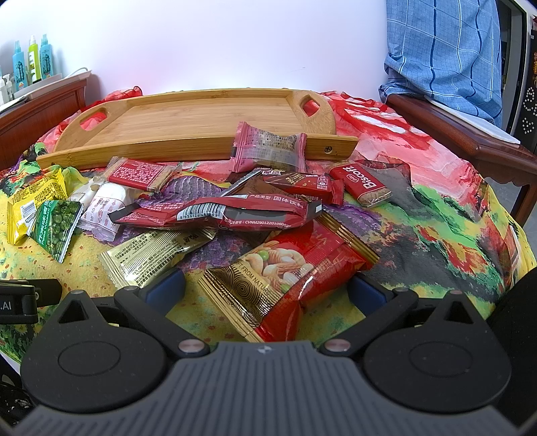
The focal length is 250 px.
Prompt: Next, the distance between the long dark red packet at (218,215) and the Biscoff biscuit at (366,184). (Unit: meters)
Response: 0.132 m

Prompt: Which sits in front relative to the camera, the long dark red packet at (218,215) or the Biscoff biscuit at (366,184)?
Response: The long dark red packet

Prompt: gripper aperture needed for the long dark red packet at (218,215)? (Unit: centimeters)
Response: 1.8 cm

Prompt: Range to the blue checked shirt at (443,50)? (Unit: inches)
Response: 19.1 in

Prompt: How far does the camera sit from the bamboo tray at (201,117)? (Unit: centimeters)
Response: 31.8 cm

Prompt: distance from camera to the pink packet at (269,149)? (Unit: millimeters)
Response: 207 mm

